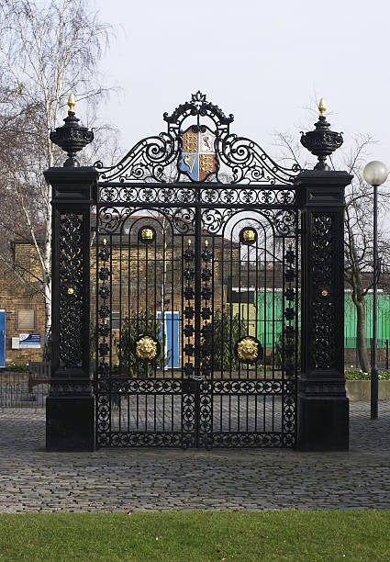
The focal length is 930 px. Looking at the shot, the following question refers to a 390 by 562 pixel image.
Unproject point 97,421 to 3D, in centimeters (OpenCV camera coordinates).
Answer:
(-133, 191, 1272)

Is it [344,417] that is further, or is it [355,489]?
[344,417]

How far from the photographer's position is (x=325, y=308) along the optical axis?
42.1 feet

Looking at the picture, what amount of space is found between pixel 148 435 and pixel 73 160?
3.95 m

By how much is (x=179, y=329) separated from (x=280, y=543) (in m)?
15.6

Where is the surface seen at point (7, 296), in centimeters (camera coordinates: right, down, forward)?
(-590, 48, 2933)

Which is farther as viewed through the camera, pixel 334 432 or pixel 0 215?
pixel 0 215

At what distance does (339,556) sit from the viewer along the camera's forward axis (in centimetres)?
688

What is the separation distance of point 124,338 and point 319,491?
9.45 m

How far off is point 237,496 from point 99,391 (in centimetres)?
385

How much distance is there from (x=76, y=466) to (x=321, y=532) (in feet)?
14.7

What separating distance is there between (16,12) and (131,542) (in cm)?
1845

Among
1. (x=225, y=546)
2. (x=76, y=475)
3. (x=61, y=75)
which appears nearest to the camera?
(x=225, y=546)

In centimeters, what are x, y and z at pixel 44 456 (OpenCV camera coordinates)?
(-194, 226, 1200)

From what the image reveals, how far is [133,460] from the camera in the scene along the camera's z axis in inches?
464

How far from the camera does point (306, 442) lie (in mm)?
12617

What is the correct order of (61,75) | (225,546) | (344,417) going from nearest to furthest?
(225,546) < (344,417) < (61,75)

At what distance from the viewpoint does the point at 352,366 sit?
2875 centimetres

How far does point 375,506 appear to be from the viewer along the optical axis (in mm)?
8891

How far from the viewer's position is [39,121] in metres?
23.4

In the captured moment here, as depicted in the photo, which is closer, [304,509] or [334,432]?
[304,509]

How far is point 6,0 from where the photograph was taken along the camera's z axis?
23.0 meters

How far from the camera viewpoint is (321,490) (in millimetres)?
9750
